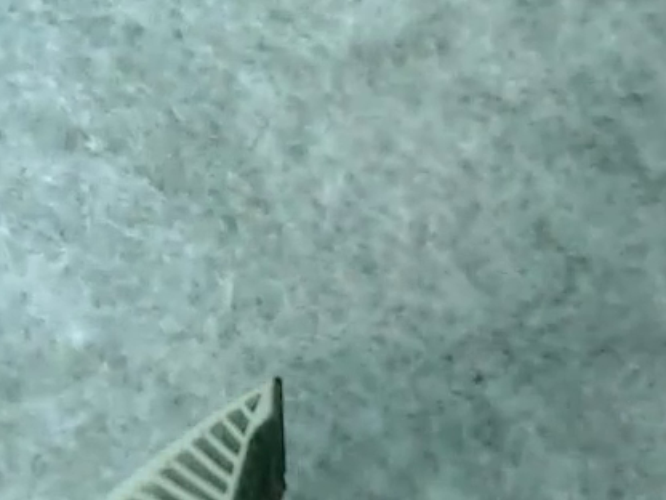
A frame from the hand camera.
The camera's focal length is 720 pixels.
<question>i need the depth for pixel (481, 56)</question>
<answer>about 13.6 centimeters</answer>
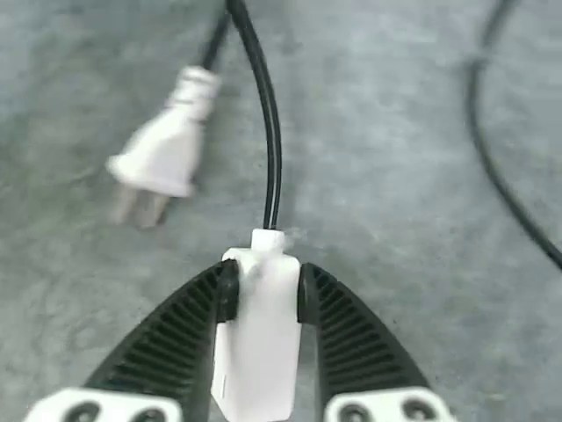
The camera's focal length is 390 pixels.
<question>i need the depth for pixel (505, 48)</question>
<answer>about 13.3 centimeters</answer>
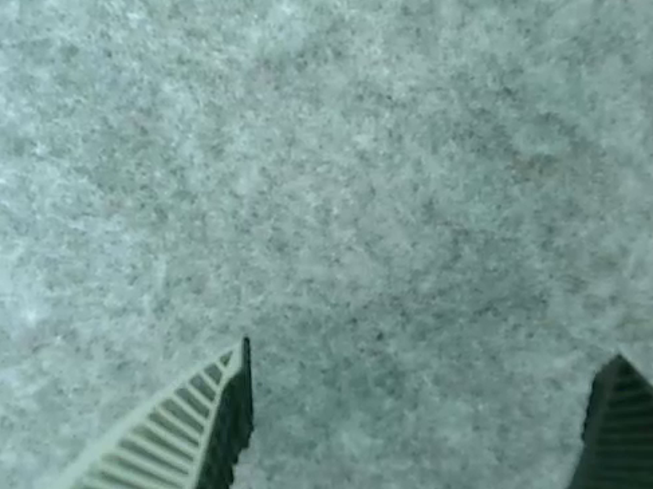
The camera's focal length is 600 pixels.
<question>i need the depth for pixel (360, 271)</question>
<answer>about 13.7 centimeters</answer>
